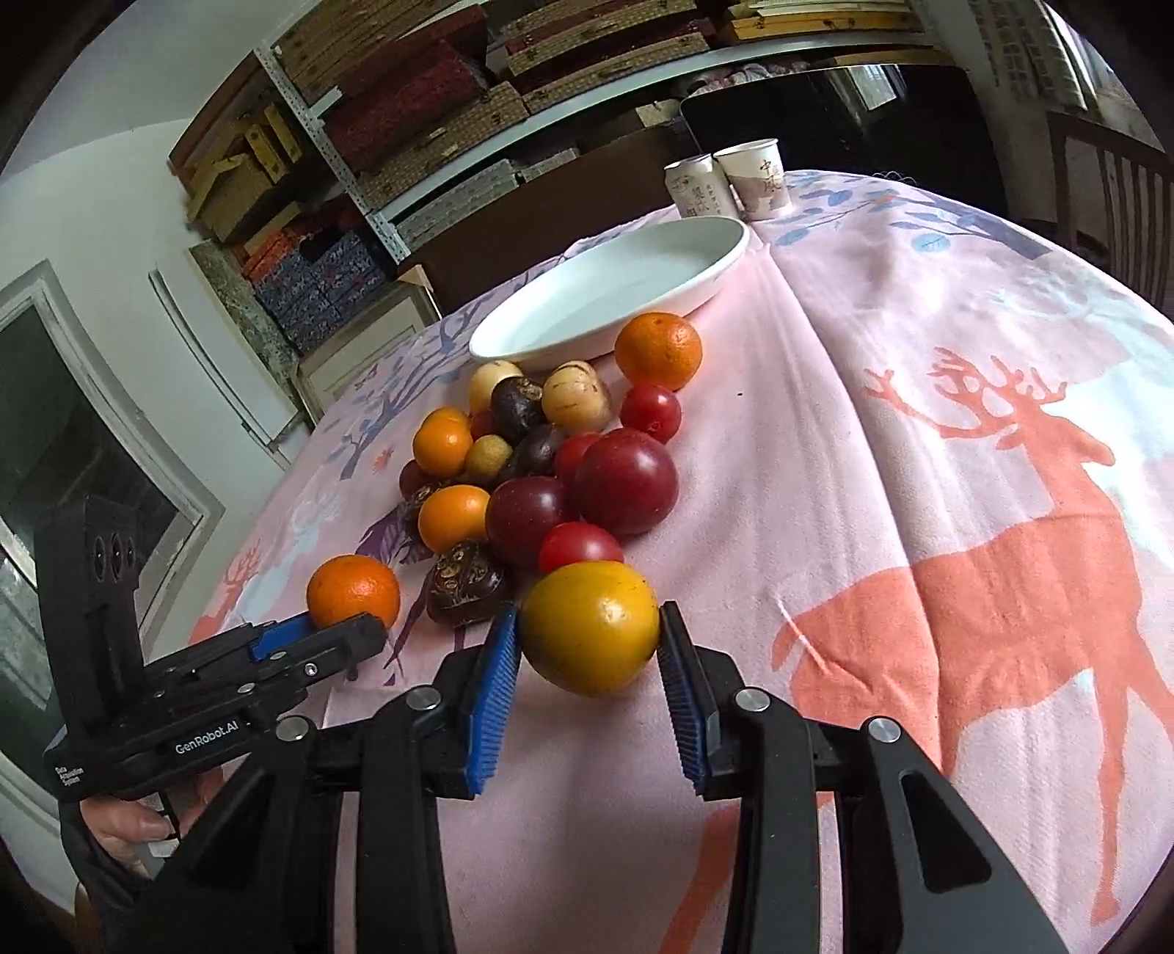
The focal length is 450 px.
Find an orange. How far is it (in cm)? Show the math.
Pixel: (658, 349)
Endpoints: (615, 342), (701, 357)
Size in the image = √((701 - 615)² + (357 - 342)²) = 87 px
True size ≈ 4.6 cm
Depth = focal length × true size / size in the image = 450 × 4.6 / 87 = 23.8 cm
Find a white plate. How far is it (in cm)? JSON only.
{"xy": [572, 312], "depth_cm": 39.6}
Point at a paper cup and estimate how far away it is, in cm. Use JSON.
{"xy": [752, 166], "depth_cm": 34.0}
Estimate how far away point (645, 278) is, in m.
0.374
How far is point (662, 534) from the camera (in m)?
0.173
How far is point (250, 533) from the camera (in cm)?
44.7
